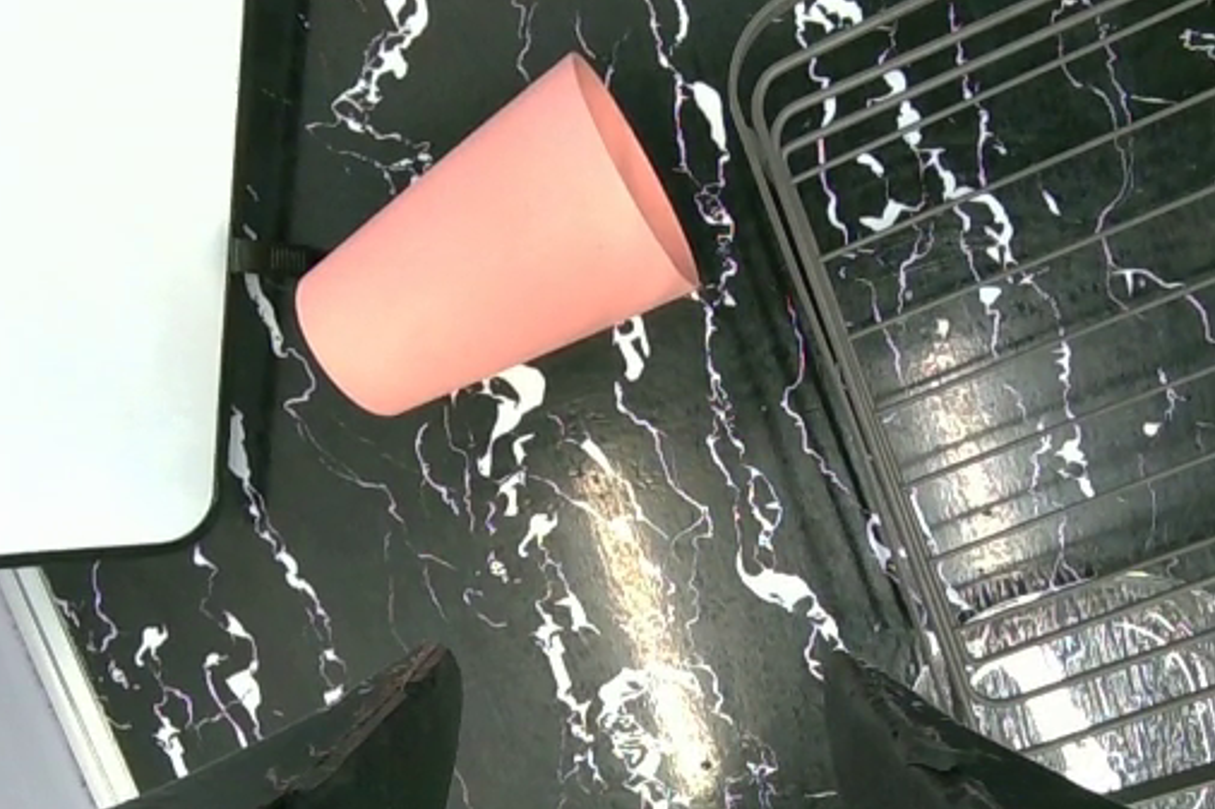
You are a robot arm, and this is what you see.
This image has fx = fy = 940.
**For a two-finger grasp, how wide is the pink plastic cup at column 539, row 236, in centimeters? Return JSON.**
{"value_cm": 7.2}

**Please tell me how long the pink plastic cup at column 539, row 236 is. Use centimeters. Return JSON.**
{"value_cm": 14.2}

